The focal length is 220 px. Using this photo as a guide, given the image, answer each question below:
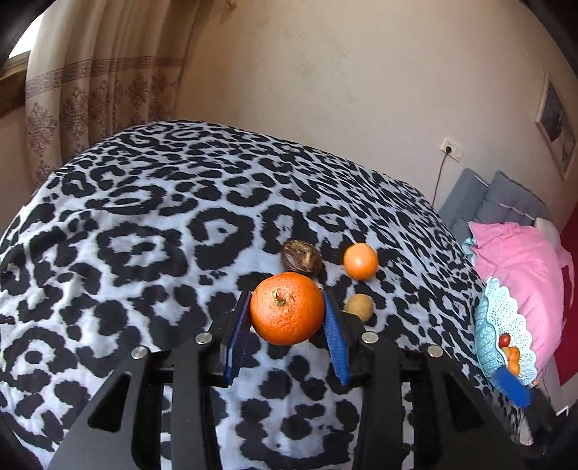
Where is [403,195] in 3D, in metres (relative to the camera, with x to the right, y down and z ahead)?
(0.271, -0.099, 0.459)

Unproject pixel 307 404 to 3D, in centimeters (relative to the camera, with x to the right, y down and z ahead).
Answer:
(1.5, 11.9, 12.7)

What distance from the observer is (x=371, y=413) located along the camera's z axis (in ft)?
0.14

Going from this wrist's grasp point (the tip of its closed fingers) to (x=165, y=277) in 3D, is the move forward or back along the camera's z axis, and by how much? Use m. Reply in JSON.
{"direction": "forward", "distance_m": 0.034}

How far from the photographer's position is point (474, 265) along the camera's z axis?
0.90 meters

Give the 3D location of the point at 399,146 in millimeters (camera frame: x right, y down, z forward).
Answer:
(606, -490, 1008)

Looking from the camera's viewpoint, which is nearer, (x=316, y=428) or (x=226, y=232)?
(x=316, y=428)

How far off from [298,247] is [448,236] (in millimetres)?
395

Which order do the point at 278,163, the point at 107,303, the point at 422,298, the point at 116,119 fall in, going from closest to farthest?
the point at 107,303 < the point at 422,298 < the point at 278,163 < the point at 116,119

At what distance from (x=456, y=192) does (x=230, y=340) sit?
1.51 meters

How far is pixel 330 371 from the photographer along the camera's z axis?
0.496 feet

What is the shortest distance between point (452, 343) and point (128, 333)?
33.8cm

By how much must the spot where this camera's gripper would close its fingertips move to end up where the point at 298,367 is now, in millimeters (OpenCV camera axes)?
(9, 62, 17)

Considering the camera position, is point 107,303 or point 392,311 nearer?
point 107,303

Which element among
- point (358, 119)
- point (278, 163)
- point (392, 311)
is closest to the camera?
point (392, 311)

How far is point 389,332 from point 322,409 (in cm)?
10.7

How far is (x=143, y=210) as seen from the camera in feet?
0.64

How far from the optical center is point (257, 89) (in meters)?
0.89

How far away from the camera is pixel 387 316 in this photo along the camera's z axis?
8.13 inches

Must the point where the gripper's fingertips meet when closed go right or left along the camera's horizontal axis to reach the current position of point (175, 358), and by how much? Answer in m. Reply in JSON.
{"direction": "left", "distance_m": 0.039}

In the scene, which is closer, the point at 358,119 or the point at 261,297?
the point at 261,297

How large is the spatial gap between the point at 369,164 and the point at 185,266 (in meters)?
1.13

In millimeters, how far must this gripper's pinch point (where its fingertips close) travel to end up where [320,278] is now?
95

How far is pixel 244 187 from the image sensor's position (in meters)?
0.28

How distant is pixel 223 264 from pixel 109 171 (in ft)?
0.69

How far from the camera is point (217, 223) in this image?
22.4 centimetres

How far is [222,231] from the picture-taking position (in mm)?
220
